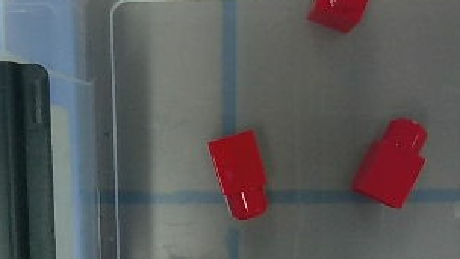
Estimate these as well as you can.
Actual length of one of the red blocks, please. I need it in inches. No need to be exact. Use a full sentence.

At full length, the red blocks measure close to 2 in.

Depth estimate for the red blocks, please. I need it in inches. No need to be exact. Use a full sentence.

Judging by eye, the red blocks are 18 in from the camera.

check: width of one of the red blocks < 2 in?

yes

